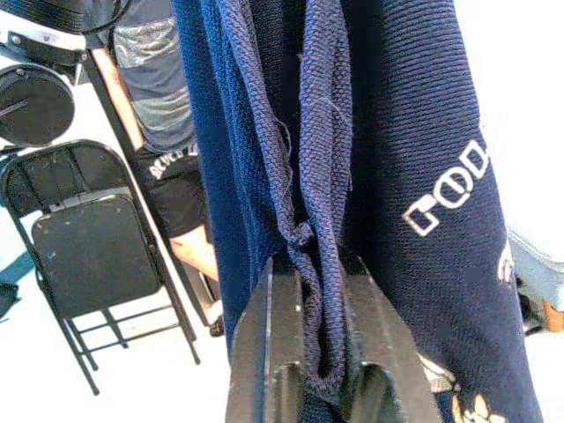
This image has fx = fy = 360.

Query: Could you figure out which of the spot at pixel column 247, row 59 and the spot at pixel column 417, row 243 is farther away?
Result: the spot at pixel column 417, row 243
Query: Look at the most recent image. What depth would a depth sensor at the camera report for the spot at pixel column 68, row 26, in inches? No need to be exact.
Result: 11 inches
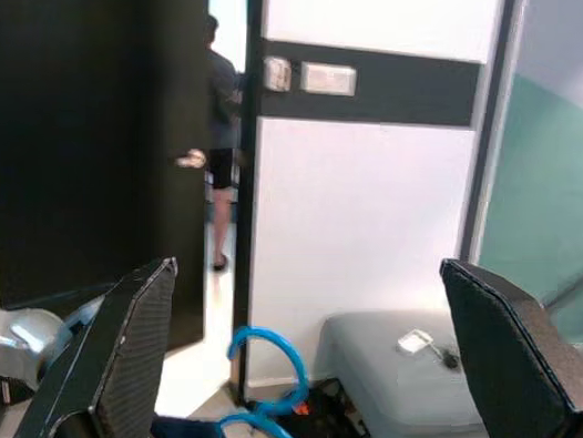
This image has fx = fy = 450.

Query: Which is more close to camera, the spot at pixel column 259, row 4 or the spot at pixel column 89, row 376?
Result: the spot at pixel column 89, row 376
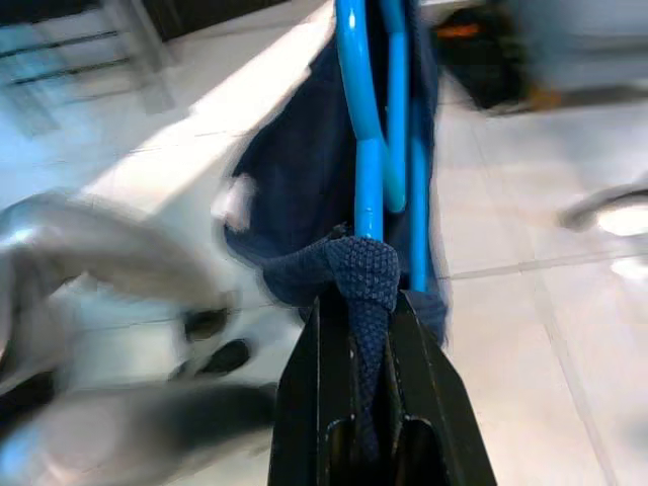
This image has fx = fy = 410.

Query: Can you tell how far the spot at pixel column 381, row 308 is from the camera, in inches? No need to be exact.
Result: 3 inches
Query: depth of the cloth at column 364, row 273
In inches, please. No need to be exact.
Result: 3 inches
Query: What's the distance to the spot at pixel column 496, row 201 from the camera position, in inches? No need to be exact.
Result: 38 inches
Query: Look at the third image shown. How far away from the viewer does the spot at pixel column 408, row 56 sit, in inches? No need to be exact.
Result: 7 inches
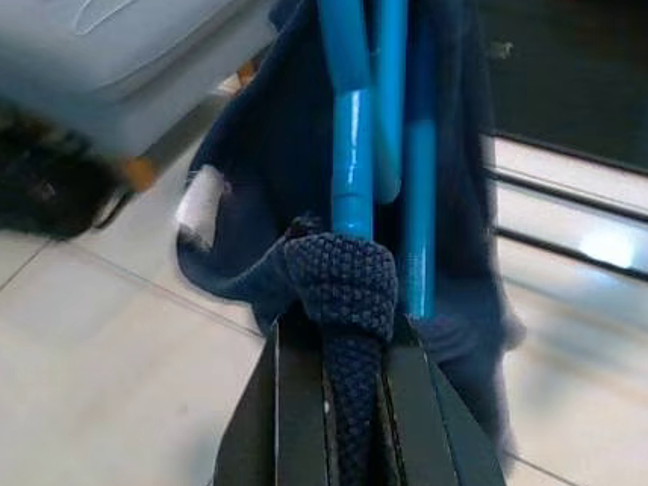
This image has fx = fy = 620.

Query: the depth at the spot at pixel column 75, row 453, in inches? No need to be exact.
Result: 32 inches
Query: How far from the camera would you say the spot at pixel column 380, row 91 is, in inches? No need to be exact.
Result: 5 inches
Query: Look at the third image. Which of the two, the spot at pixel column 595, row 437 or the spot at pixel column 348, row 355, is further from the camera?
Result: the spot at pixel column 595, row 437
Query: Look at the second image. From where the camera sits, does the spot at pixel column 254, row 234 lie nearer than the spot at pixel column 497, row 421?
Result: no
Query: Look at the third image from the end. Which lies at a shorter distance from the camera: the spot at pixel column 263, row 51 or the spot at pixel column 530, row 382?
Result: the spot at pixel column 530, row 382
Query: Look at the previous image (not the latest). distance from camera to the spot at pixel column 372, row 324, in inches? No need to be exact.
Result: 3 inches
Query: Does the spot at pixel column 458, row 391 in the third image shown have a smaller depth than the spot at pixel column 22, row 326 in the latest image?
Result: yes
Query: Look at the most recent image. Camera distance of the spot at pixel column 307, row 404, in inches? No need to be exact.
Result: 3 inches
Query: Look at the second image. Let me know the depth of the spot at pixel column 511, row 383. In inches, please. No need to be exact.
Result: 3 inches
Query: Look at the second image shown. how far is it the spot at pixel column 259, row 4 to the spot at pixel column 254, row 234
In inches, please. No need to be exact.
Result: 25 inches
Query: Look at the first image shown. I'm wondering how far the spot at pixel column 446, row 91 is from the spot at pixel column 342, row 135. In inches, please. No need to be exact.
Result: 1 inch
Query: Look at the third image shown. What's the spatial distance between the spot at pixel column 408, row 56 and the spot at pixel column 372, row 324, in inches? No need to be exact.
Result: 5 inches
